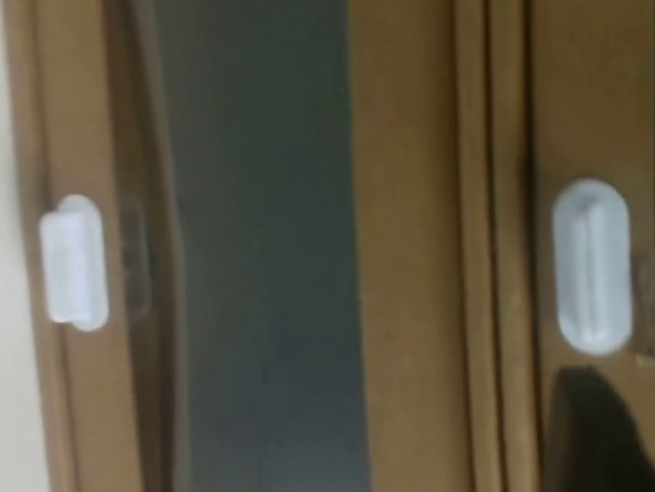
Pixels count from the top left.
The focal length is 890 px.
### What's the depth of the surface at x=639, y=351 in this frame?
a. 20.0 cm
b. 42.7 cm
a

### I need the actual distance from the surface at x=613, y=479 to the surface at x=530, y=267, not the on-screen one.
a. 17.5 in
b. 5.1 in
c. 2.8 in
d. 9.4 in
b

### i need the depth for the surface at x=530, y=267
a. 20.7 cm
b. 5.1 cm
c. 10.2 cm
a

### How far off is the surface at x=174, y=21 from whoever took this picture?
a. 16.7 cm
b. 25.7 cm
b

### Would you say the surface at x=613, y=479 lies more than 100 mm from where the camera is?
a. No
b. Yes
a

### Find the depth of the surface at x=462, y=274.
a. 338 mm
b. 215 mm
b

